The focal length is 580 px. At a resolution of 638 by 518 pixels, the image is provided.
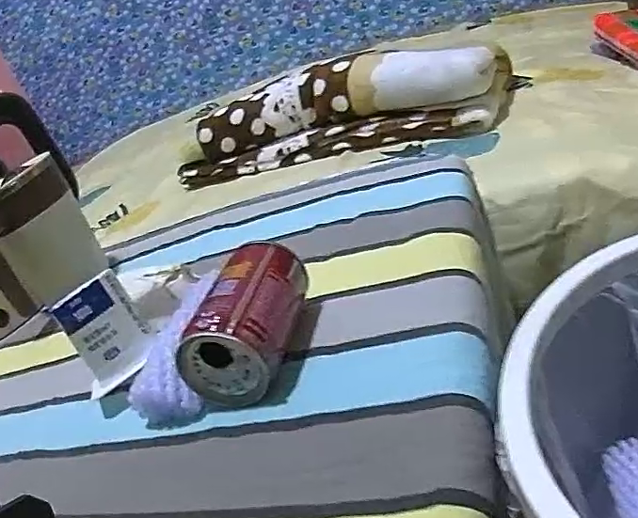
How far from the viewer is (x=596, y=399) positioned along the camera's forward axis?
0.282 m

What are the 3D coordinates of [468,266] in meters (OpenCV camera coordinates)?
(0.086, 0.002, 0.331)

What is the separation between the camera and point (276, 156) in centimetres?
87.5

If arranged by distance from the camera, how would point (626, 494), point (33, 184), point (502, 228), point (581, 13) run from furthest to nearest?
1. point (581, 13)
2. point (502, 228)
3. point (33, 184)
4. point (626, 494)

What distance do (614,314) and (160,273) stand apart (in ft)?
0.914

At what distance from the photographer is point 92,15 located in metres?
1.451

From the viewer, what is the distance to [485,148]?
0.672m

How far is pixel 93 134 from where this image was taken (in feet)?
5.326

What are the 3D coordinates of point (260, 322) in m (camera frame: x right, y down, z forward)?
(-0.028, 0.031, 0.279)

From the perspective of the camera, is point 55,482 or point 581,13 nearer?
point 55,482

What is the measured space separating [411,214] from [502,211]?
0.199m

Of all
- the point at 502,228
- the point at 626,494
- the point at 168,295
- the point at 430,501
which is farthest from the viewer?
the point at 502,228

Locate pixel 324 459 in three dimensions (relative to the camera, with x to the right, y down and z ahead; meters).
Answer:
(0.002, 0.084, 0.234)

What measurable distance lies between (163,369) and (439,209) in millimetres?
216

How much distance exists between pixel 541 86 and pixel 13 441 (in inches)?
32.76

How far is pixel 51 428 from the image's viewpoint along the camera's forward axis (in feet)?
1.111

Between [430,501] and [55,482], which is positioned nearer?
[430,501]

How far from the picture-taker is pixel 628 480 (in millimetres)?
270

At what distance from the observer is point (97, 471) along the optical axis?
0.281 meters

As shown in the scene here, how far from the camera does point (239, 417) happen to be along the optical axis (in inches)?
10.97

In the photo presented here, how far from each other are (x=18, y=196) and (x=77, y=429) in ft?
0.780

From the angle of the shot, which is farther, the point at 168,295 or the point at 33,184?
the point at 33,184

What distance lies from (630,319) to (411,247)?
0.466 feet
